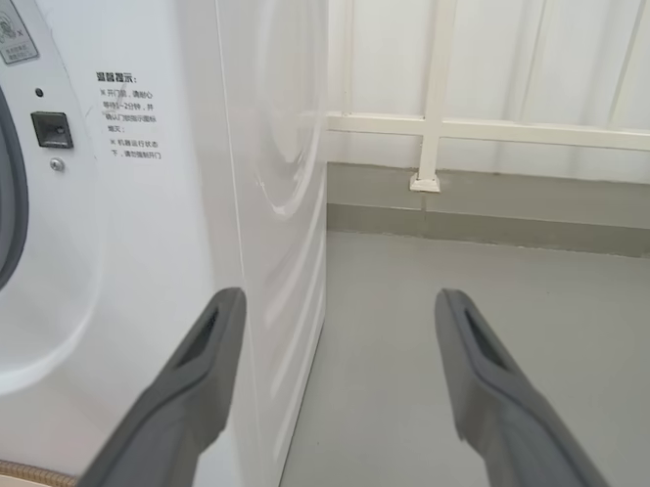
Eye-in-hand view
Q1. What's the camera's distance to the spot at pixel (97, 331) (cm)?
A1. 33.6

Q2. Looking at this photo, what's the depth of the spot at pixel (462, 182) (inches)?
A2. 44.7

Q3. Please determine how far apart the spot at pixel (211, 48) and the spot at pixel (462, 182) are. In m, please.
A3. 0.959

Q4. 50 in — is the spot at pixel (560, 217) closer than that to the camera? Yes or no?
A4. Yes

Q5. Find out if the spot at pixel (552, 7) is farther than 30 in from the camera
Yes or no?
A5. Yes

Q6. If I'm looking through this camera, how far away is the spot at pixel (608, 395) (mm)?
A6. 675

